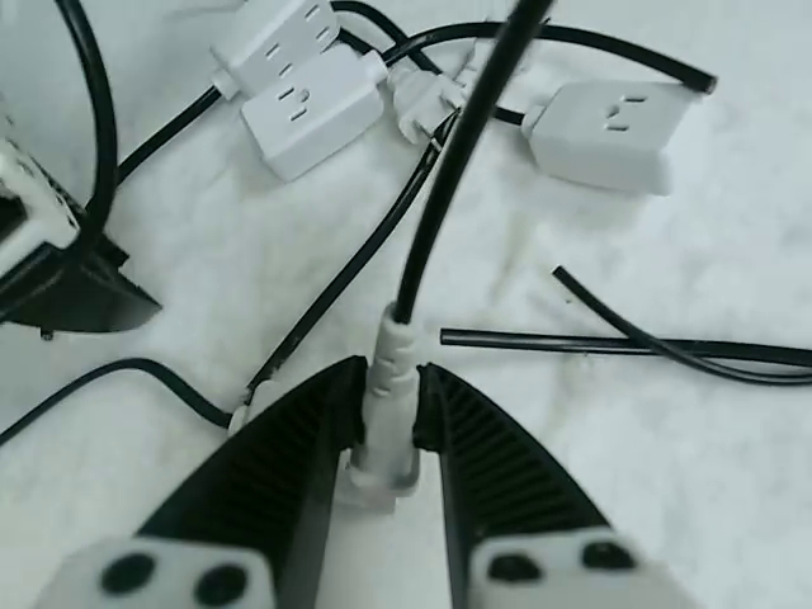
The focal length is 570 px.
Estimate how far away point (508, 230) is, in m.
0.199
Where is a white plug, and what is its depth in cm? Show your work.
Pixel: (607, 133)
Opposite edges: (603, 187), (615, 81)
Apparent size = sqrt((615 - 603)^2 + (187 - 81)^2) = 107 px
Physical size ≈ 3.4 cm
Depth = focal length * physical size / apparent size = 570 * 3.4 / 107 = 18.1 cm
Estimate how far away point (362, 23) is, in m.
0.250
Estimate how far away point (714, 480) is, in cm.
15.7
